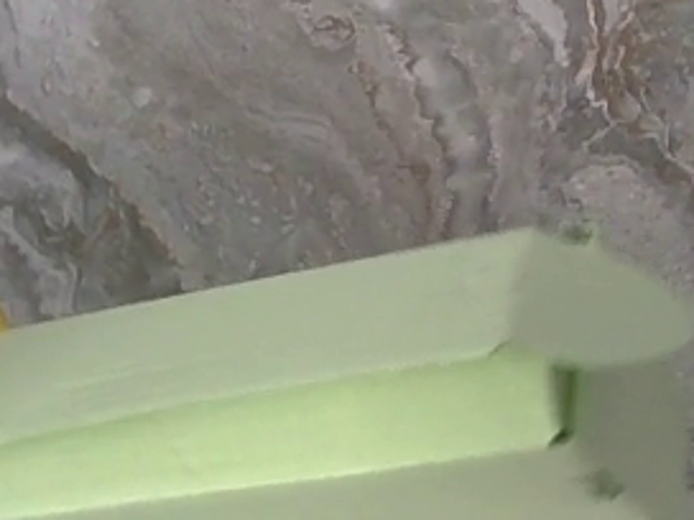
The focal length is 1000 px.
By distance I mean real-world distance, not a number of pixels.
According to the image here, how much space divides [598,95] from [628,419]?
17.4 centimetres

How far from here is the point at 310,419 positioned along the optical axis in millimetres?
181

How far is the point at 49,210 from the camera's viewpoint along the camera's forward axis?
445mm

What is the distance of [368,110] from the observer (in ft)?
1.264

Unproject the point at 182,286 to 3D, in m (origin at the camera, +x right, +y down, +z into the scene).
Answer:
(-0.061, 0.010, 0.390)

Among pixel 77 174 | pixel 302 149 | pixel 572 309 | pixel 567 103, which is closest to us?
pixel 572 309

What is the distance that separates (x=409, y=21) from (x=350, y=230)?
94 mm

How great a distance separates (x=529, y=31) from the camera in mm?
365

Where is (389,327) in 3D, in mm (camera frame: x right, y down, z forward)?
(7, 11, 167)

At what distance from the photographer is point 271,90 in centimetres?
41.5

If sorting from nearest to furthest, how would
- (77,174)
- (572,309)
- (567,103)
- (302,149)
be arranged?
1. (572,309)
2. (567,103)
3. (302,149)
4. (77,174)

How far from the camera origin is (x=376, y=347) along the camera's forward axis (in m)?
0.164

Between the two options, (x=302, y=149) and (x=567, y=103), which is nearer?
(x=567, y=103)

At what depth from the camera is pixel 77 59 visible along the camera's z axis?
1.582ft

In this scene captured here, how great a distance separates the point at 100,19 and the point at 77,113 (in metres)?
0.055

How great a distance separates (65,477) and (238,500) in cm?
3.6

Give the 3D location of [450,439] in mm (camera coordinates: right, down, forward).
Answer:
(18, 30, 170)

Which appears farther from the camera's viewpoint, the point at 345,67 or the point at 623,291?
the point at 345,67

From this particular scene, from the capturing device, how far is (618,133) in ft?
1.078

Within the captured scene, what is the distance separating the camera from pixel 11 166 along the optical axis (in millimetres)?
470

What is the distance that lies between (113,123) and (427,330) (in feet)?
1.040

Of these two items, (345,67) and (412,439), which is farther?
(345,67)

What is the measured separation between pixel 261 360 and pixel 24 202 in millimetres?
310
